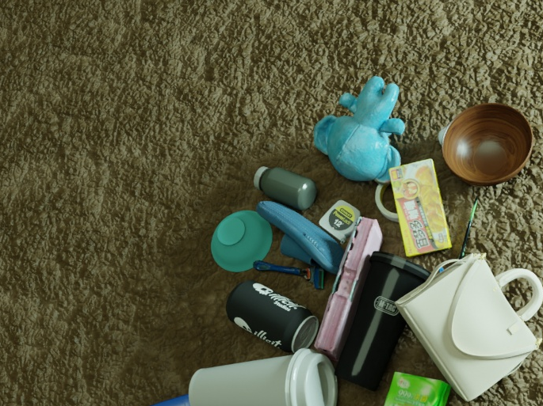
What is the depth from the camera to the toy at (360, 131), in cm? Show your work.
Edge pixels: (375, 75), (375, 181)
Physical size across the line of sight ≈ 18.5 cm
Size in the image = 181 − 75 = 106 px
Focal length ≈ 730 px
Depth = focal length × physical size / size in the image = 730 × 18.5 / 106 = 127.4 cm
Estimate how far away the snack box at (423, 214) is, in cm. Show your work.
Edge pixels: (409, 163), (428, 253)
Physical size across the line of sight ≈ 15.3 cm
Size in the image = √((428 − 409)² + (253 − 163)²) = 92 px
Depth = focal length × physical size / size in the image = 730 × 15.3 / 92 = 121.4 cm
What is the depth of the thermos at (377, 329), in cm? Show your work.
Edge pixels: (403, 258), (347, 381)
Physical size across the line of sight ≈ 21.5 cm
Size in the image = √((403 − 347)² + (381 − 258)²) = 135 px
Depth = focal length × physical size / size in the image = 730 × 21.5 / 135 = 116.3 cm
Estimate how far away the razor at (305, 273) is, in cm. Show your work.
Edge pixels: (253, 262), (324, 284)
Physical size across the line of sight ≈ 12.9 cm
Size in the image = √((324 − 253)² + (284 − 262)²) = 74 px
Depth = focal length × physical size / size in the image = 730 × 12.9 / 74 = 127.3 cm
